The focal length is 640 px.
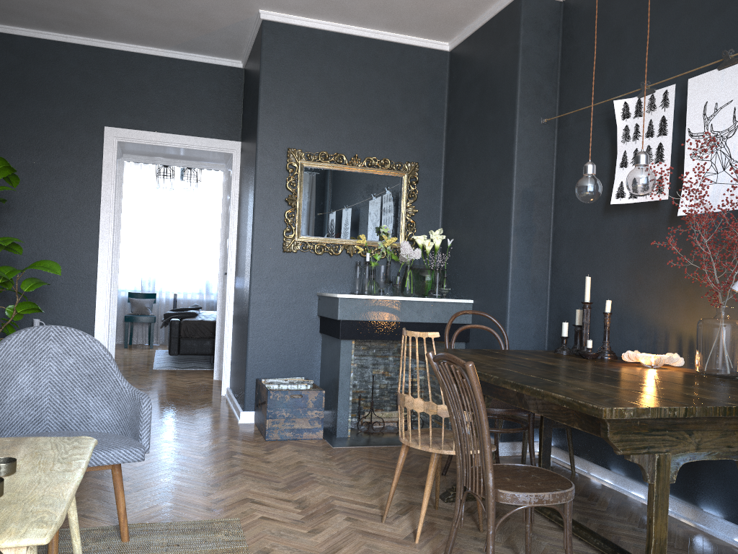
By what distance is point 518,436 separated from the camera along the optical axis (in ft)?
13.5

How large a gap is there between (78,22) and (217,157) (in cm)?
167

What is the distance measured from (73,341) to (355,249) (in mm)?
2615

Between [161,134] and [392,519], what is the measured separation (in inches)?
159

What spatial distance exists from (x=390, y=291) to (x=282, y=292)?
86 cm

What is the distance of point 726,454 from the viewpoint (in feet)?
6.82

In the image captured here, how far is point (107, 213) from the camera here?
5397 millimetres

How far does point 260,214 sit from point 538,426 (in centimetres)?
244

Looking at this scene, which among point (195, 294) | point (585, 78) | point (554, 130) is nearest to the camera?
point (585, 78)

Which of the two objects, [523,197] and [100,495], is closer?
[100,495]

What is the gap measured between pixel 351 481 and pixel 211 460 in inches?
33.3

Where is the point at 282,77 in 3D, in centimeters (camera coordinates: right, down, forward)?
(-64, -155, 473)

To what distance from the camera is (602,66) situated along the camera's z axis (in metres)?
3.76

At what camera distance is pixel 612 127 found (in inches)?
144

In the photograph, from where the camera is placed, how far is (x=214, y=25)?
16.3 feet

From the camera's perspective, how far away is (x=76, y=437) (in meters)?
1.85

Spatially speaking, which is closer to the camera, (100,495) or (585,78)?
(100,495)

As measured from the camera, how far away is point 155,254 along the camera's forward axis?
9.82 metres

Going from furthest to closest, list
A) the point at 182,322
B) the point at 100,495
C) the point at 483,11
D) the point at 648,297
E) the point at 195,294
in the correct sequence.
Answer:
the point at 195,294 > the point at 182,322 > the point at 483,11 > the point at 648,297 > the point at 100,495

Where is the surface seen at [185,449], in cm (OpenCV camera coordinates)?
(-110, 97, 385)

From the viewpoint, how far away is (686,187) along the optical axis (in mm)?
2509

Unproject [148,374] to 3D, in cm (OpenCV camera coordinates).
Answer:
(-233, 92, 676)

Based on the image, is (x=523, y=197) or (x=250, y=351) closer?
(x=523, y=197)
